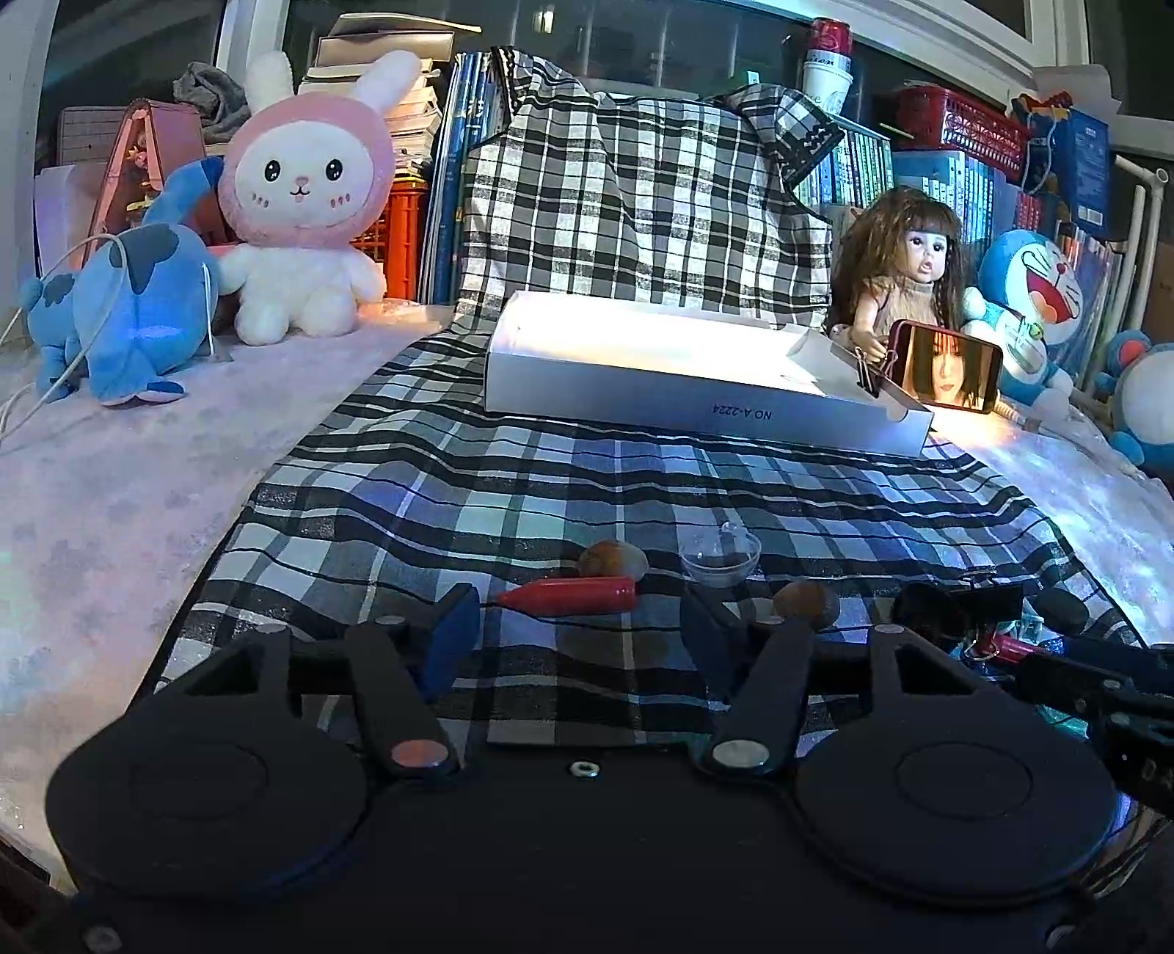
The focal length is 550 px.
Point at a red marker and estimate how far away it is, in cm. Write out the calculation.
Position in the image: (577, 594)
Edges: (496, 599), (635, 594)
Size in the image = √((635 − 496)² + (599 − 594)²) = 139 px
Physical size ≈ 4.5 cm
Distance = focal length × physical size ÷ size in the image = 550 × 4.5 ÷ 139 = 17.8 cm
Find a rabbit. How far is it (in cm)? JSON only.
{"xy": [307, 177], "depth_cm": 36.6}
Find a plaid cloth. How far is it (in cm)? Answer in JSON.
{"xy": [417, 492], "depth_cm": 22.3}
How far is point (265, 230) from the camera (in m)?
0.386
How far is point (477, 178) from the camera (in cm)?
47.8
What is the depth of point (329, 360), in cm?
37.4
